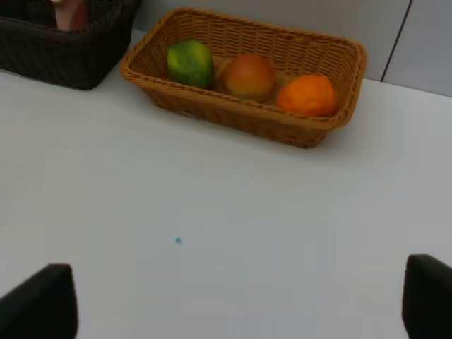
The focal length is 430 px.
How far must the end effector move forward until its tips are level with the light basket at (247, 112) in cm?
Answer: 37.8 centimeters.
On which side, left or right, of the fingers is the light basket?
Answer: Right.
